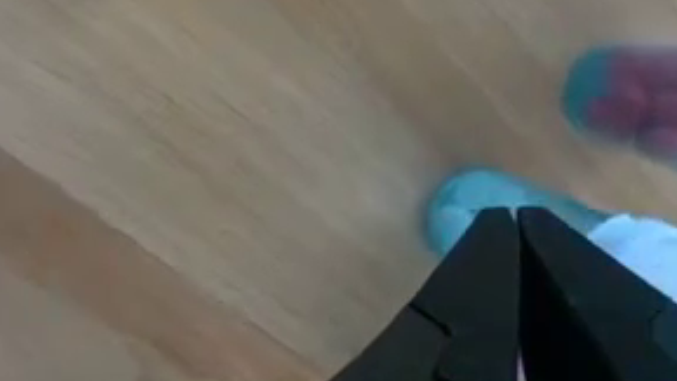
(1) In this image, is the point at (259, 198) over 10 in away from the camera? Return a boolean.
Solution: False
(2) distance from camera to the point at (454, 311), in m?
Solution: The camera is 0.074 m from the point at (454, 311).
